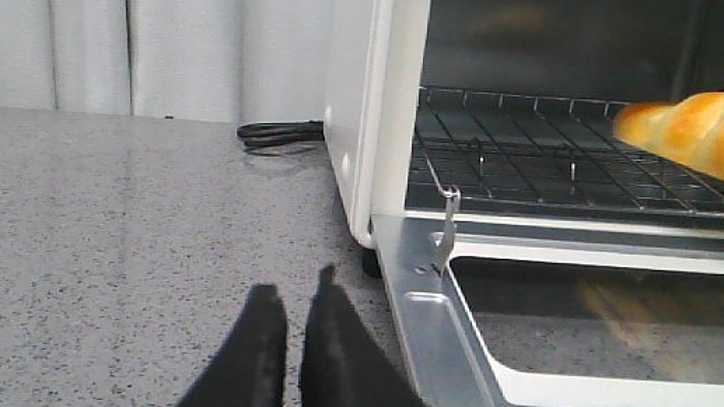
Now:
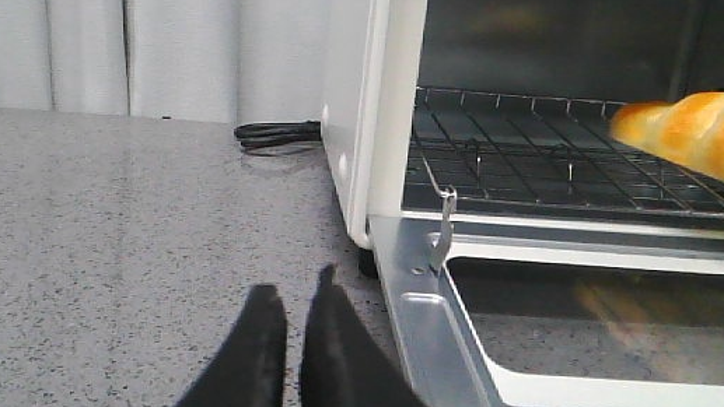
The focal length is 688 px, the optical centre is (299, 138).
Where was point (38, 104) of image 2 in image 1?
[41, 103]
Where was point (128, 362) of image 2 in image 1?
[132, 361]
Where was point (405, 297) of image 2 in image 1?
[408, 296]
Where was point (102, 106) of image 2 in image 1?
[105, 106]
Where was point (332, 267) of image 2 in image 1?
[333, 267]
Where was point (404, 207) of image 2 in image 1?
[407, 207]
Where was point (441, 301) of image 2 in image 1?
[445, 300]
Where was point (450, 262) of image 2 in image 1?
[453, 261]
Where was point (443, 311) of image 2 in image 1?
[446, 310]
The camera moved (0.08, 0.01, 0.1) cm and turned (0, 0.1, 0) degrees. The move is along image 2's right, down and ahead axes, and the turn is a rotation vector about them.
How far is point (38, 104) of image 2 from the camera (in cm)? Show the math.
In image 1: (41, 103)
Lens distortion: small
Without the rotation = (41, 103) rotated by (0, -0.1, 0) degrees = (40, 103)
Parallax in x = 40 − 38 = 2 px, too small to triangulate
Estimated depth ≈ 68.0 cm
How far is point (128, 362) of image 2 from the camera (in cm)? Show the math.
In image 1: (132, 361)
Lens distortion: small
Without the rotation = (132, 361) rotated by (0, -0.1, 0) degrees = (131, 361)
Parallax in x = 131 − 128 = 3 px, too small to triangulate
Estimated depth ≈ 30.0 cm
